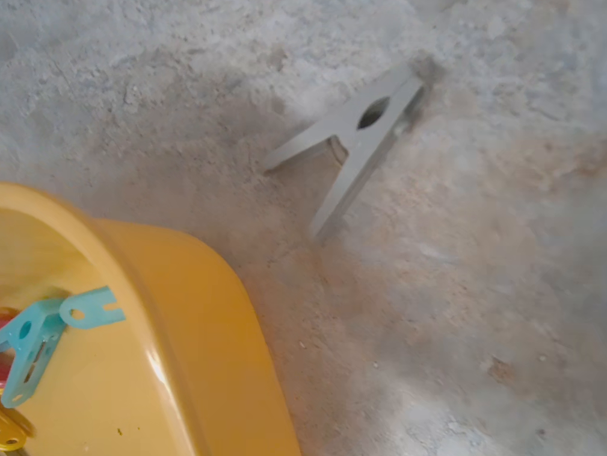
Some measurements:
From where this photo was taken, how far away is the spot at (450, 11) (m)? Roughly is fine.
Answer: It's about 0.13m away.
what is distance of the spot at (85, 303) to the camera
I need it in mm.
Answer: 165mm from the camera.
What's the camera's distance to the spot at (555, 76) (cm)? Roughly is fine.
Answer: It's 12cm away.
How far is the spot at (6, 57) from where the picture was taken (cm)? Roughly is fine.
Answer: Roughly 21cm from the viewpoint.
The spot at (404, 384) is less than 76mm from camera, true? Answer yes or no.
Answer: No
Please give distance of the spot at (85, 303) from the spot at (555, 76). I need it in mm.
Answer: ~178mm
